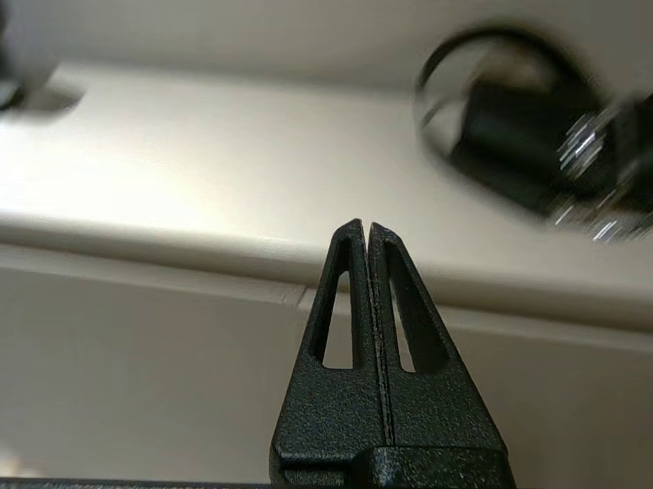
Query: From the camera's point of view, is the spot at pixel (309, 34) or the spot at pixel (317, 121) farther away?
Result: spot at pixel (309, 34)
Query: From the camera's point of view, is the spot at pixel (51, 87) or the spot at pixel (78, 157) farther away?
Result: spot at pixel (51, 87)
Query: From the camera's point of view, is the spot at pixel (315, 94) or the spot at pixel (645, 281) farther away?
Result: spot at pixel (315, 94)
Query: what is distance between the spot at pixel (309, 34) and the spot at pixel (315, 94)
Give it in centimeters. Round it. Leave out the unit.
Result: 8
Query: What's the range from the camera to the spot at pixel (291, 167) (centimeters)? Round it. Leave out the unit.
Result: 40
Query: Between the spot at pixel (317, 121) and the spot at pixel (291, 167), what's the distance (centimeters)? Round it. Leave out the unit.
Result: 8
Query: Estimate, in the real 3D scene, the distance from the spot at pixel (645, 281) to the spot at pixel (78, 157). Give it in centimeters. Round it. Leave out the unit.
Result: 48
